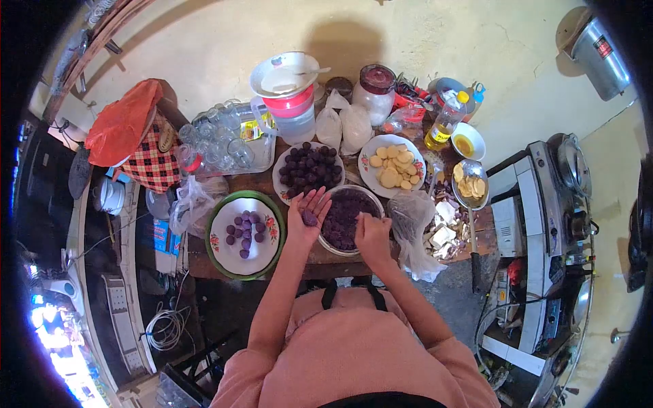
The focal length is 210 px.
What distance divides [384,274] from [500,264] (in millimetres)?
1640

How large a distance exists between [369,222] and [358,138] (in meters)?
0.293

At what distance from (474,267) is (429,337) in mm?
1355

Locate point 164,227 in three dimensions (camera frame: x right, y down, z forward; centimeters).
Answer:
(-106.6, 13.9, 97.9)

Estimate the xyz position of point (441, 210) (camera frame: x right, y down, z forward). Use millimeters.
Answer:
(321, 16, 573)

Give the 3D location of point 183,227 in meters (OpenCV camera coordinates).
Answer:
(-0.428, 0.063, 0.475)

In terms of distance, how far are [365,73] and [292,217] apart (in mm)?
434

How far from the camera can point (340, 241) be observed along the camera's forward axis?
537 mm

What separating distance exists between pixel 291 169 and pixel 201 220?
324 millimetres

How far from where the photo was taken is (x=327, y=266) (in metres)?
0.571

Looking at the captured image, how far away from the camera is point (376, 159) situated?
629 mm

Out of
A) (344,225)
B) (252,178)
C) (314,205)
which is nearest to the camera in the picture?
(314,205)

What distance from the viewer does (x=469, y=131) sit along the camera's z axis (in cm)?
63.3

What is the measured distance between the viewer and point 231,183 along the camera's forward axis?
63.2cm

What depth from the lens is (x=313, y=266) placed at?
0.578 m

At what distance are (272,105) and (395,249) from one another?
513 mm

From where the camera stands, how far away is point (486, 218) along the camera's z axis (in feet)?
2.036

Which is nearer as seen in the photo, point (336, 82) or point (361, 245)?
point (361, 245)

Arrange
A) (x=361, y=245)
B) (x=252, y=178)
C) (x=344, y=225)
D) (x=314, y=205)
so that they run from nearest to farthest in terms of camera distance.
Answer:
1. (x=361, y=245)
2. (x=314, y=205)
3. (x=344, y=225)
4. (x=252, y=178)

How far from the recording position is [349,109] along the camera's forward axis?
533 mm

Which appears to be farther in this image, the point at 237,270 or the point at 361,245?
the point at 237,270

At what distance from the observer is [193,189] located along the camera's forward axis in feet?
1.574
